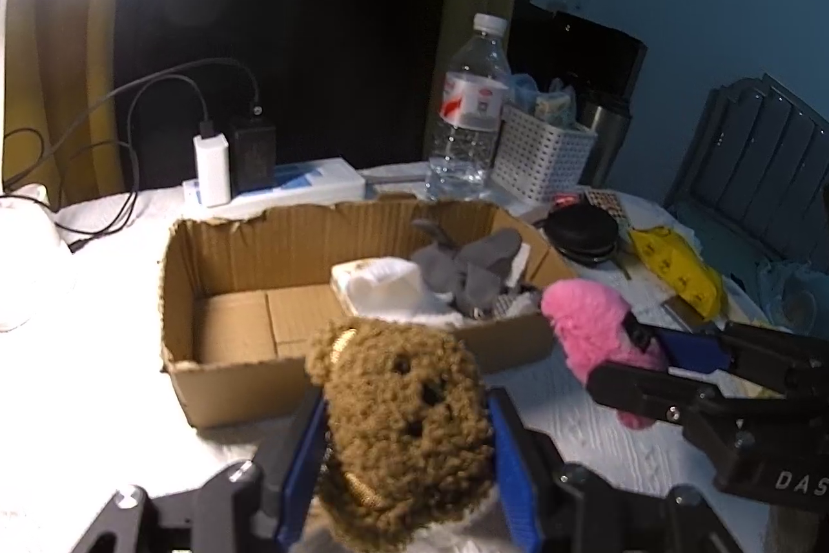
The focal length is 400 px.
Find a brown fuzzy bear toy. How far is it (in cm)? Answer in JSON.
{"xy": [408, 463], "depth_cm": 9.2}
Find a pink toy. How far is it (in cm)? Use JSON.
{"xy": [584, 311], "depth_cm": 14.8}
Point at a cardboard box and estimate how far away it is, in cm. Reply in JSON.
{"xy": [246, 294], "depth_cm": 28.0}
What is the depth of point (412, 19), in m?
0.82
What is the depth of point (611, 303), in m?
0.15
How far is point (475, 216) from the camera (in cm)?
32.8
